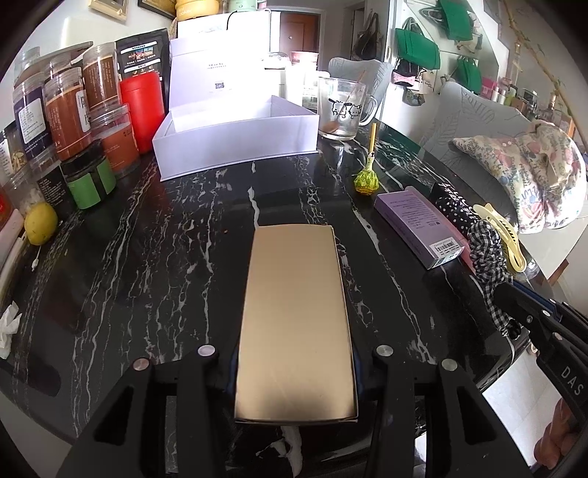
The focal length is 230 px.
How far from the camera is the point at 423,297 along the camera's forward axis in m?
0.146

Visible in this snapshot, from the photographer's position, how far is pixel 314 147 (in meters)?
0.303

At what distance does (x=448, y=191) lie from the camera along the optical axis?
0.225 metres

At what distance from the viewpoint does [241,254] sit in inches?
6.66

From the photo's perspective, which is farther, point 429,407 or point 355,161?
point 355,161

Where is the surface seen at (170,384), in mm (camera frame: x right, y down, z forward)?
(-45, 50, 63)

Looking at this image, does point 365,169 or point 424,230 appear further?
point 365,169

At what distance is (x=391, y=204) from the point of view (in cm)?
19.8

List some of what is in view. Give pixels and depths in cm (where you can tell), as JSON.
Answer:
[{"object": "gold box", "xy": [296, 324], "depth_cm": 8.7}, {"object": "glass mug", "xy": [342, 110]}, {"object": "black marble table", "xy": [147, 257], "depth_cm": 16.2}, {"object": "white open box", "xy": [235, 140], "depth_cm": 25.2}]

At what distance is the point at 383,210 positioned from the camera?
0.205 meters

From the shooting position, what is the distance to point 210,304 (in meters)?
0.138

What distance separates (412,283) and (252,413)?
14.4cm

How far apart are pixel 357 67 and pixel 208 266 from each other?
3.240ft

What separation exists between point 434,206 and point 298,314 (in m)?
0.233

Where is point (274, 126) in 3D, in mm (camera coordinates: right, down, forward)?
(-24, -156, 258)

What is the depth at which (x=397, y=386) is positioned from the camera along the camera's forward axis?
58mm

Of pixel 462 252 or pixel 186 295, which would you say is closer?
pixel 186 295

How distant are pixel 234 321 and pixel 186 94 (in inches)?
18.52
